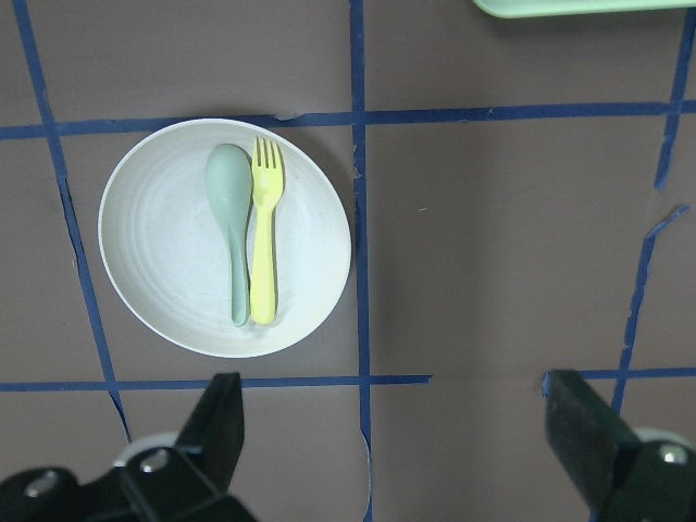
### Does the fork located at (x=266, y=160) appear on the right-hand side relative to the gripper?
No

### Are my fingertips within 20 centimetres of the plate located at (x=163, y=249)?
No

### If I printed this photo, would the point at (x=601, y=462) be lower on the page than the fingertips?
Yes

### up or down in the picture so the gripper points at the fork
Up

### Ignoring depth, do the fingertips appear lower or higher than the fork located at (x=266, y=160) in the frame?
Lower

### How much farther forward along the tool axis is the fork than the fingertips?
About 24.5 centimetres

